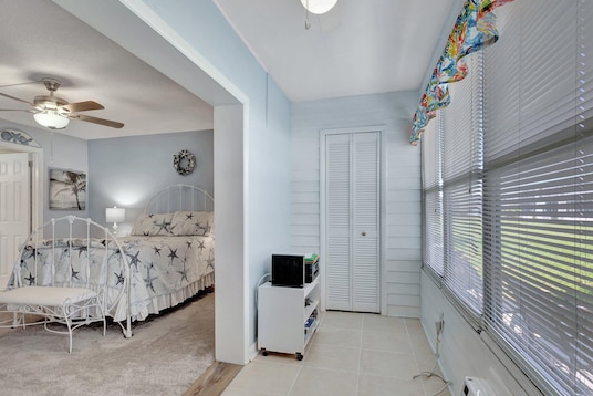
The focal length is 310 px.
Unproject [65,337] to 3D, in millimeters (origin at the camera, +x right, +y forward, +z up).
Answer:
(-2125, 2722, -1289)

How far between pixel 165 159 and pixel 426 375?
482cm

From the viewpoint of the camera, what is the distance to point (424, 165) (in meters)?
3.34

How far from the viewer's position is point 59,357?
2.35 metres

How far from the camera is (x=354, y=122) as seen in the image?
365 cm

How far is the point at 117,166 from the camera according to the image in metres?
5.43

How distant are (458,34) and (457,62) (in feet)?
0.52

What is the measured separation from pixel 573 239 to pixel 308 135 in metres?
3.09

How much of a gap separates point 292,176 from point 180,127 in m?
2.38

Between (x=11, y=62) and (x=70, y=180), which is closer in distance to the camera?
(x=11, y=62)

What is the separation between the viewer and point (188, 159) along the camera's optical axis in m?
5.12

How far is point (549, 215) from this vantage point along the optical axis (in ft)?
3.21

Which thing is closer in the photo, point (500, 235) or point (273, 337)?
point (500, 235)

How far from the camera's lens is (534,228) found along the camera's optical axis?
1062mm

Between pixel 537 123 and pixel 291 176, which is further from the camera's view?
pixel 291 176

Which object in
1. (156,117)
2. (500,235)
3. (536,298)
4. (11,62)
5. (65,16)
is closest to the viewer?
(536,298)

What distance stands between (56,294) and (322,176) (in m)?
2.85

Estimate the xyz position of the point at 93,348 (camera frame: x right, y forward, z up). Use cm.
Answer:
(-173, 252, -129)

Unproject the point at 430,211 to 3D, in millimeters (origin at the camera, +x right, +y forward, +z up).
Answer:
(1273, 2990, -135)

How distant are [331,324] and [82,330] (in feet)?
8.15

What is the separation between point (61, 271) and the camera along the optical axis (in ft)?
9.82

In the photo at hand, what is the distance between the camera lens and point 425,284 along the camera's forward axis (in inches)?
122

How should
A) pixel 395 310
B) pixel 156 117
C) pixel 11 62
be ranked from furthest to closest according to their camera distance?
pixel 156 117
pixel 395 310
pixel 11 62
